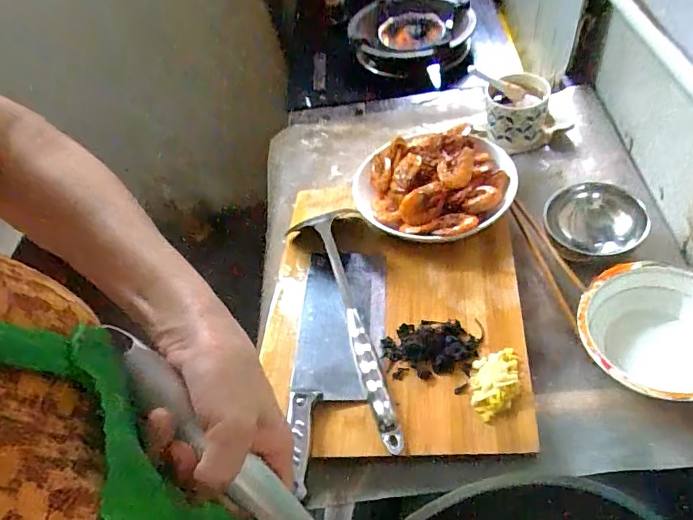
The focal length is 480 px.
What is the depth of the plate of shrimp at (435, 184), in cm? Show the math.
Opposite edges: (351, 184), (518, 184)
Actual size ≈ 21.1 cm
Size in pixels = 518 − 351 = 167 px
Depth = focal length × actual size ÷ size in pixels = 480 × 21.1 ÷ 167 = 60.6 cm
